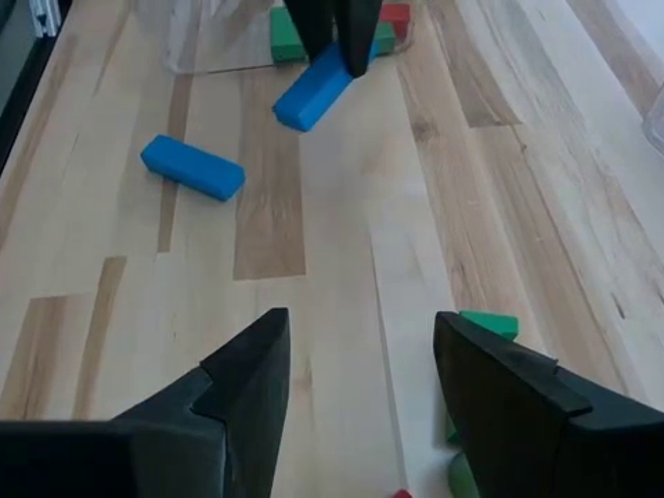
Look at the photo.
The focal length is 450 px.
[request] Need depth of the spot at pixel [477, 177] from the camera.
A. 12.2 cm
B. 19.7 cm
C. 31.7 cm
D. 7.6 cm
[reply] C
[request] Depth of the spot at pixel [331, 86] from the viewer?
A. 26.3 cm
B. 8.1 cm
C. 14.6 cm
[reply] A
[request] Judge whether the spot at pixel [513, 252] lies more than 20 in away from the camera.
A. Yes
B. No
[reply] B
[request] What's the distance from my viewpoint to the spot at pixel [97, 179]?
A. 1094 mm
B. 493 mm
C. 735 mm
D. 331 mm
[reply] D
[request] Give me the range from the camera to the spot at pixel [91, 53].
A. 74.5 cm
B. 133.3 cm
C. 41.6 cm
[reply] C
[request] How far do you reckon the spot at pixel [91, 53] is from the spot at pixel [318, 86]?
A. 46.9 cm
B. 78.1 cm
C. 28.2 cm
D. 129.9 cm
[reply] C
